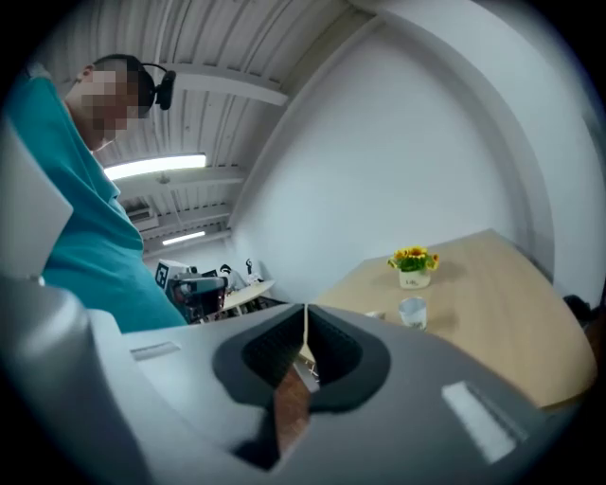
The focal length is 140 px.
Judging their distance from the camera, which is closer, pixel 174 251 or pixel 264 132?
pixel 264 132

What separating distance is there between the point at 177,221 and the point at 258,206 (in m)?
2.657

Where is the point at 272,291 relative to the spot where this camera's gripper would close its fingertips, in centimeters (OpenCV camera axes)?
(-70.9, 114.4, 301.7)

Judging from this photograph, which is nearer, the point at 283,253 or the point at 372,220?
the point at 372,220

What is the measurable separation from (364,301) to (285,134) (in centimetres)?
199.1

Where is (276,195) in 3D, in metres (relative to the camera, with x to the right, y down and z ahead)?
(-0.399, -0.658, 2.077)

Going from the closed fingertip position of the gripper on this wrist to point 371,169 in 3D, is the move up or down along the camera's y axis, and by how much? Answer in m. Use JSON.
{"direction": "up", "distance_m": 0.604}

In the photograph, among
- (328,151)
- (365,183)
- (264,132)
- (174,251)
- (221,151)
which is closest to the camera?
(365,183)

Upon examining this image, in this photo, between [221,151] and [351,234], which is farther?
[221,151]

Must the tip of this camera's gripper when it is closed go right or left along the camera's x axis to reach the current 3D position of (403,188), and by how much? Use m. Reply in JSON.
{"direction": "right", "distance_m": 0.715}

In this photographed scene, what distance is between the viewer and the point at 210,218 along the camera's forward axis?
391.3cm

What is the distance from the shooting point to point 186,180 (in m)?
1.855

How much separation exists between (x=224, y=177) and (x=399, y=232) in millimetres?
2837

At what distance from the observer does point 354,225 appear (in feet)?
4.115

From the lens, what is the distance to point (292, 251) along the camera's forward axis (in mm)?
2122

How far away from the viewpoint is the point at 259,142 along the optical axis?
1870 mm

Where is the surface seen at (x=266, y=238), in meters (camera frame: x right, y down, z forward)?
(-0.700, -0.018, 2.654)

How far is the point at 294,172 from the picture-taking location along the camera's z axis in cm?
166.3

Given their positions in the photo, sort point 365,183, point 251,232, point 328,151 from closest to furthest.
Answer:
point 365,183 < point 328,151 < point 251,232

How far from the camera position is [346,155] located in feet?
3.666

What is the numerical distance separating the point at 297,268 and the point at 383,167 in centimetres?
169.9

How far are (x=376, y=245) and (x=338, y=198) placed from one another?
55.8cm

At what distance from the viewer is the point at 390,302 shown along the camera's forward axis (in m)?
0.470

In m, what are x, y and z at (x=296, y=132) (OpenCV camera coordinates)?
(-0.077, -1.262, 1.448)

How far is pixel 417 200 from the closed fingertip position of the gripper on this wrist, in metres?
1.099

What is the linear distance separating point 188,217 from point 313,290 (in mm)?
3939

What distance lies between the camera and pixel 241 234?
12.432 ft
